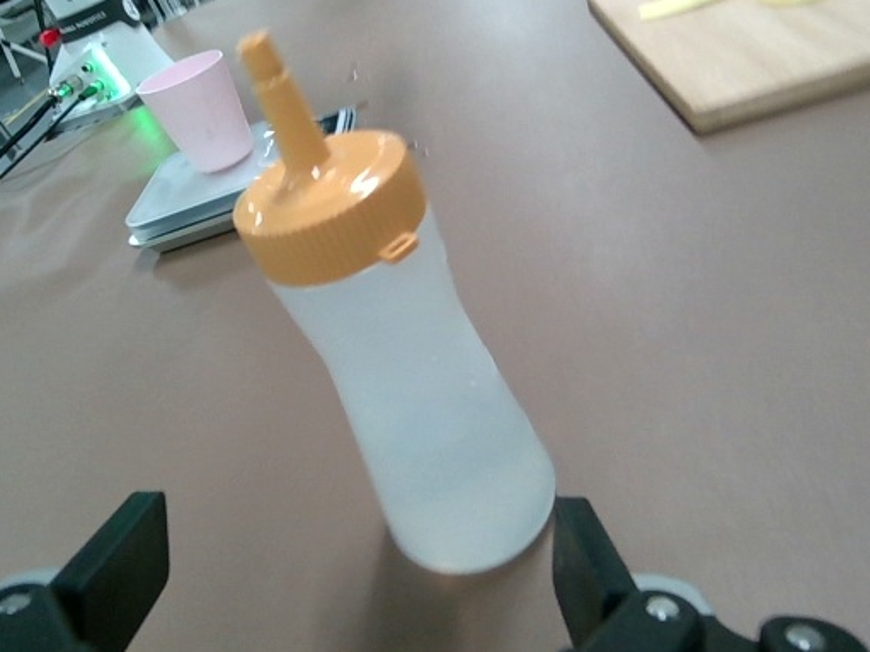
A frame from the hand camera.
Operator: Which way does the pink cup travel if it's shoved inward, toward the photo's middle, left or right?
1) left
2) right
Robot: 2
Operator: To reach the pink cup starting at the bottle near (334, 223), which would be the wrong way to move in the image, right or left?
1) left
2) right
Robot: 2
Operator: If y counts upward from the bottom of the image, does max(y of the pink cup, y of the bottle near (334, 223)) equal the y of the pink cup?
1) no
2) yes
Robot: 2
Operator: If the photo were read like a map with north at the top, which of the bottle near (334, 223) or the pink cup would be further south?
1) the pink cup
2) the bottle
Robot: 2
